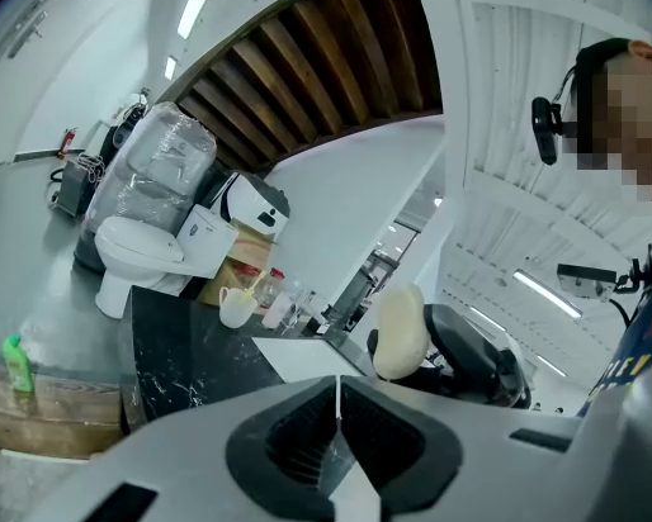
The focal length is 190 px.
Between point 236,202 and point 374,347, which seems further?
point 236,202

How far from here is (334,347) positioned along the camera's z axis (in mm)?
801

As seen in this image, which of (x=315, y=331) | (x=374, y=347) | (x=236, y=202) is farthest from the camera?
(x=236, y=202)

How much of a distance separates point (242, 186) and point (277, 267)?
72.9 cm

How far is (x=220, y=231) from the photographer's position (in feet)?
3.231

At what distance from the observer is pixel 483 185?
66.73 inches

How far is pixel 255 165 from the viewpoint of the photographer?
229.6 cm

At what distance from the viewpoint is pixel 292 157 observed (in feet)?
7.580

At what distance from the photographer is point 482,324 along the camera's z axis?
11.681 feet

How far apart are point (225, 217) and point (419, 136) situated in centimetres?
178.3

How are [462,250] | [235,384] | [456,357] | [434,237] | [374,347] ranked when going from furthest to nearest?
[462,250] → [434,237] → [235,384] → [374,347] → [456,357]

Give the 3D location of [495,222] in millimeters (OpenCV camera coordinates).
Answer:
(2251, -585, 2034)

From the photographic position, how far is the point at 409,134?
1564mm

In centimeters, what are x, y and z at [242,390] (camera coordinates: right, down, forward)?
(-15.1, 22.5, 28.0)

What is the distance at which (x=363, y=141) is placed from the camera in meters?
1.802

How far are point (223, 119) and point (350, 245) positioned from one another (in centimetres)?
192.7

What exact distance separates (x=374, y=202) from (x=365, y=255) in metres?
0.439

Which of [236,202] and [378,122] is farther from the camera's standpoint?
[378,122]

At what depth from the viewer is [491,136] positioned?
4.055 feet

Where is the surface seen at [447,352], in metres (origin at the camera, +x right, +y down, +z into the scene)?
(0.082, 0.061, 0.105)

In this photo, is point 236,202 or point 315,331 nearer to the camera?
point 315,331

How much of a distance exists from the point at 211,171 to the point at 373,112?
167.2 cm

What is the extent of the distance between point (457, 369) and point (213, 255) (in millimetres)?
1176
